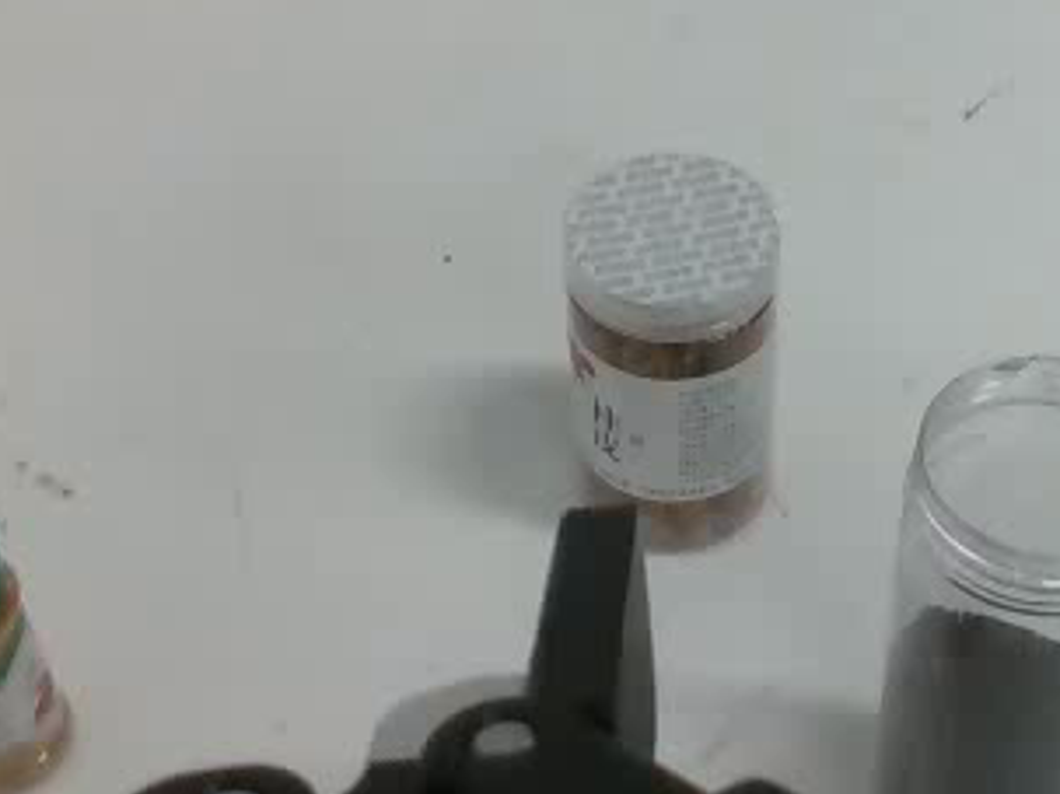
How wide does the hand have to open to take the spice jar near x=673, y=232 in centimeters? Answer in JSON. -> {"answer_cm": 5.9}
